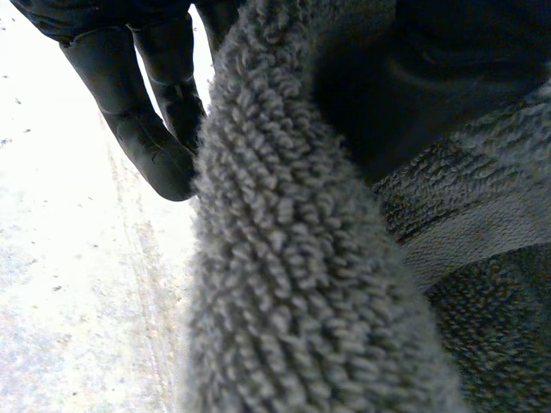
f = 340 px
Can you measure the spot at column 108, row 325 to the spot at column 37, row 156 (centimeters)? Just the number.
33.1
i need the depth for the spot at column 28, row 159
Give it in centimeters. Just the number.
59.9
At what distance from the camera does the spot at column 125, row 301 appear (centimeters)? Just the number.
60.9
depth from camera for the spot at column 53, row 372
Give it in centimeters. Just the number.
53.2
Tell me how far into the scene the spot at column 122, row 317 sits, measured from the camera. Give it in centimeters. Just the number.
59.8
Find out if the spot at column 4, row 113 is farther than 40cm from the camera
Yes.
